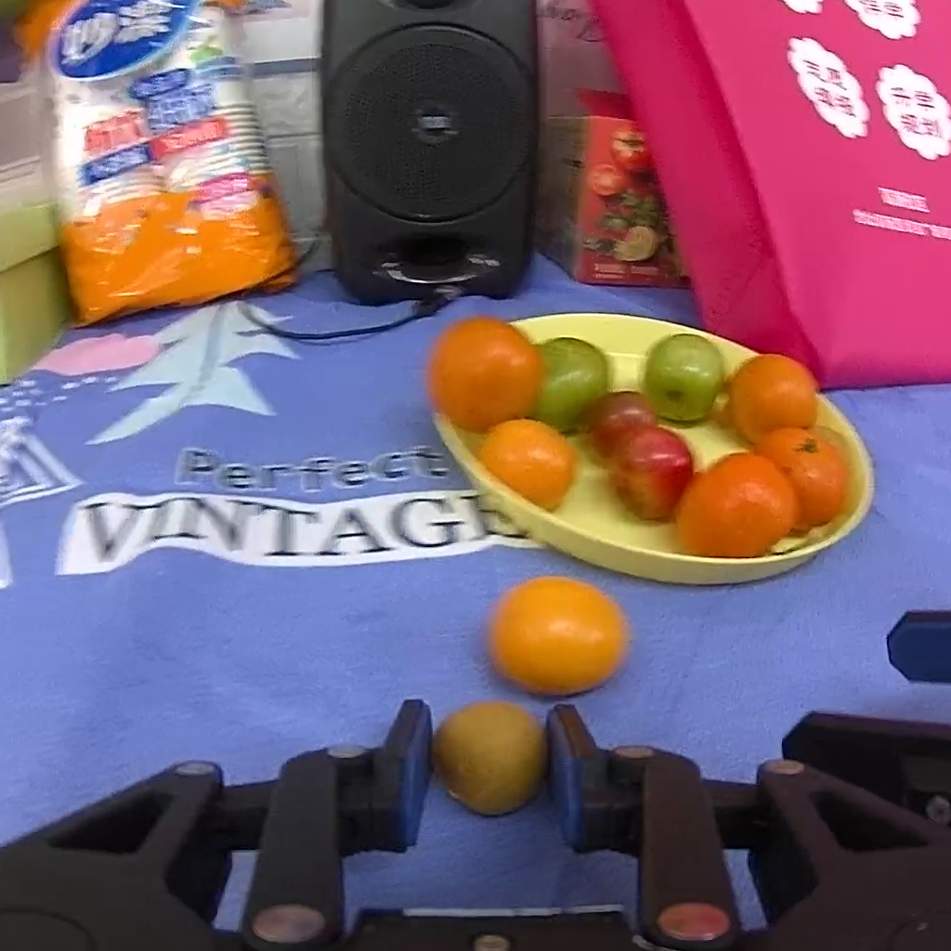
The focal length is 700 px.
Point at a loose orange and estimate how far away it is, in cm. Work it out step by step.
Pixel: (556, 635)
Endpoints: (488, 636), (629, 636)
Apparent size = 629 - 488 = 141 px
Physical size ≈ 3.8 cm
Depth = focal length × physical size / apparent size = 700 × 3.8 / 141 = 18.9 cm
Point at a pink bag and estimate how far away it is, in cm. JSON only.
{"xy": [835, 155], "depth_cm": 31.5}
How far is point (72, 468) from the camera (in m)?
0.256
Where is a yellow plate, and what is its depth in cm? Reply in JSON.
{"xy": [620, 549], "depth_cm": 21.5}
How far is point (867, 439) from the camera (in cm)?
30.3
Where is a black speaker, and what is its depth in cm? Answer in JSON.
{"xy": [431, 118], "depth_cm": 32.8}
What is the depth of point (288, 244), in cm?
40.1
